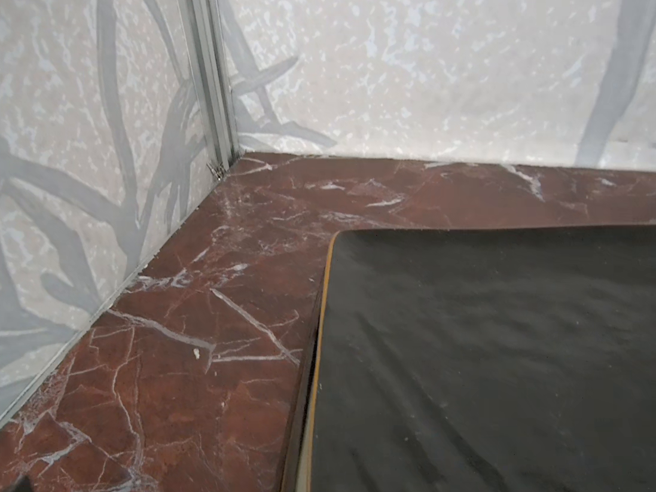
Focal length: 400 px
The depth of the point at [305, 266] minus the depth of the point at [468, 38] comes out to -0.10 metres.
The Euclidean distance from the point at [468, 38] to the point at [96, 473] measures 0.46 metres.
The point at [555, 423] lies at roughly 0.19 metres from the camera.
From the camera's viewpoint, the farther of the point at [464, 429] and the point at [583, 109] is the point at [583, 109].
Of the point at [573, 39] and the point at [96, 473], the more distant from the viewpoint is the point at [573, 39].
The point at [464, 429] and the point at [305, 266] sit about 0.18 metres from each other.
